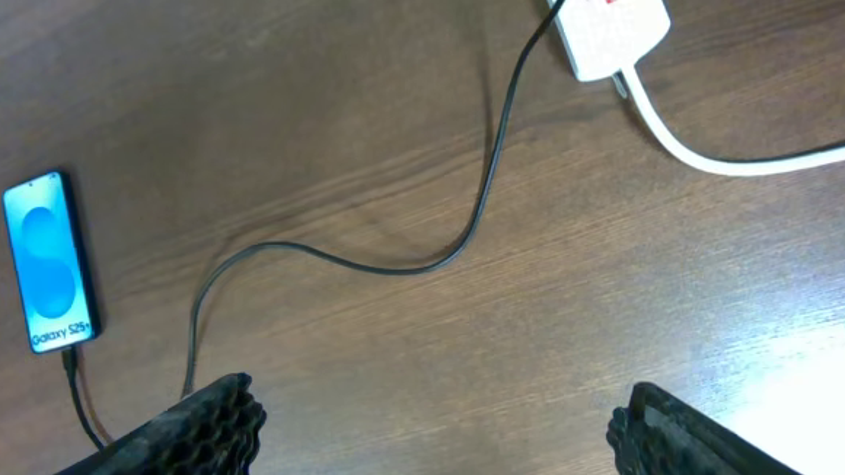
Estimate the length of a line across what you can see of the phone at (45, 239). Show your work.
Physical size ~ 15.7 cm
Opposite edges: (34, 179), (66, 345)
Size in the image = sqrt((66 - 34)**2 + (345 - 179)**2) = 169 px
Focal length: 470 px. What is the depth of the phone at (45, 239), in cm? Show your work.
Distance from the camera = focal length * physical size / size in the image = 470 * 15.7 / 169 = 43.7 cm
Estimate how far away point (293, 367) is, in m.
0.381
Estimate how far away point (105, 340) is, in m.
0.422
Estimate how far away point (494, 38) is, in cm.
35.5
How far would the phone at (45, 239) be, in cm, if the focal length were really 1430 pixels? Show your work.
Distance from the camera = focal length * physical size / size in the image = 1430 * 15.7 / 169 = 132.8 cm
